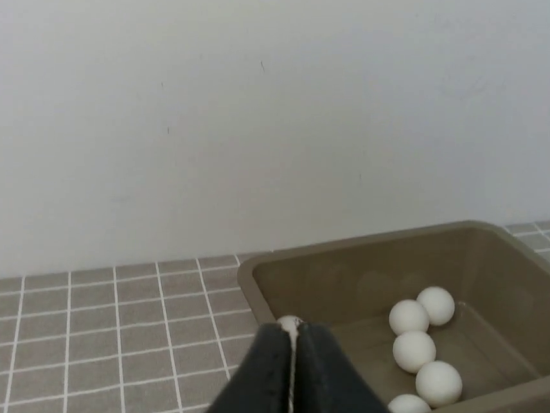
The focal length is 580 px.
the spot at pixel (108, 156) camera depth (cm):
61.6
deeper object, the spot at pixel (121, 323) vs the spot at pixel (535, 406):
spot at pixel (121, 323)
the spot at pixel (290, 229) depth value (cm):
73.1
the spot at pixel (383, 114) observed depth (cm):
68.5
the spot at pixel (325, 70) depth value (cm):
63.6
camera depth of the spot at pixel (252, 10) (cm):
58.3
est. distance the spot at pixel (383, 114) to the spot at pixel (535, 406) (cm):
35.4
